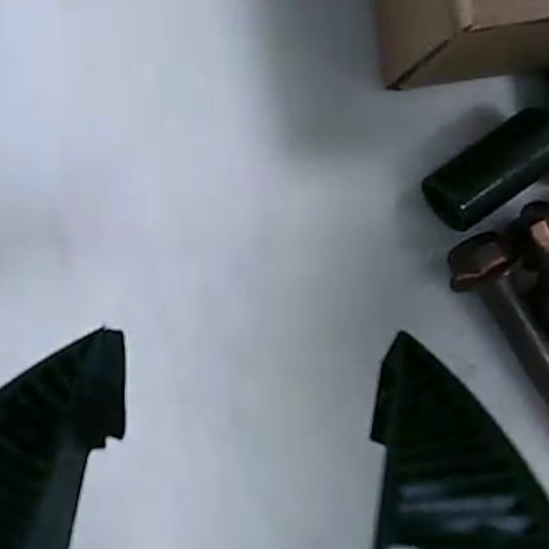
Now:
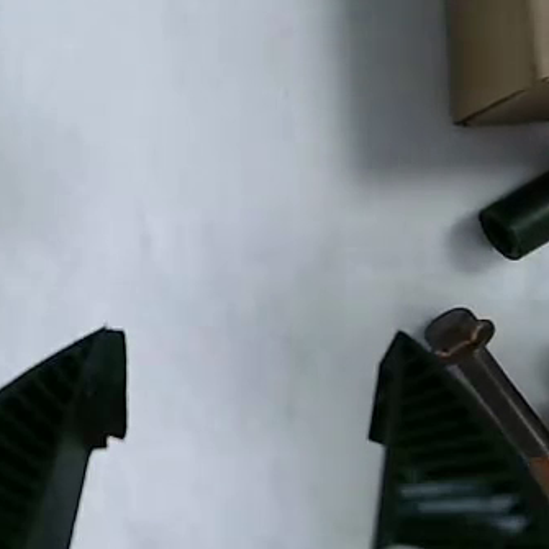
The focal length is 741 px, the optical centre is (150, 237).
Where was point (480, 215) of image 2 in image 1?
[423, 185]
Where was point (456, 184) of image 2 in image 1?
[395, 153]
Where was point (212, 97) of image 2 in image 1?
[125, 81]
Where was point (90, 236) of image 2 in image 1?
[6, 243]
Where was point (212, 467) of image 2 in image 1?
[158, 481]
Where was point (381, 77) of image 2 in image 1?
[305, 45]
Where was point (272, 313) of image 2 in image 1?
[210, 309]
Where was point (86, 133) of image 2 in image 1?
out of view
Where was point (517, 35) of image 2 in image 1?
out of view
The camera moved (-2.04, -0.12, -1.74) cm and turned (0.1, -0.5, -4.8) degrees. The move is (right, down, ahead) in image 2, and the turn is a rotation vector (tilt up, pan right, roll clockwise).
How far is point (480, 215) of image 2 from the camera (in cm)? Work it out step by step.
In image 1: (423, 185)
Lens distortion: small
With the camera's turn undone = (423, 185) rotated by (-0.1, 0.5, 4.8) degrees = (434, 209)
Shift in x = 434 - 480 = -46 px
Pixels from centre = 434 - 150 = 284 px
Depth = (focal length · move right - pixels from centre · move ahead) / shift = (741 · (-2.04) - 284 · (-1.74)) / (-46) = (-1511.64 - (-494.16)) / (-46) = -1017.48 / (-46) = 22.1 cm
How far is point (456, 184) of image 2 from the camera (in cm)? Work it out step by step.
In image 1: (395, 153)
Lens distortion: small
With the camera's turn undone = (395, 153) rotated by (-0.1, 0.5, 4.8) degrees = (408, 175)
Shift in x = 408 - 456 = -48 px
Pixels from centre = 408 - 150 = 258 px
Depth = (focal length · move right - pixels from centre · move ahead) / shift = (741 · (-2.04) - 258 · (-1.74)) / (-48) = (-1511.64 - (-448.92)) / (-48) = -1062.72 / (-48) = 22.1 cm
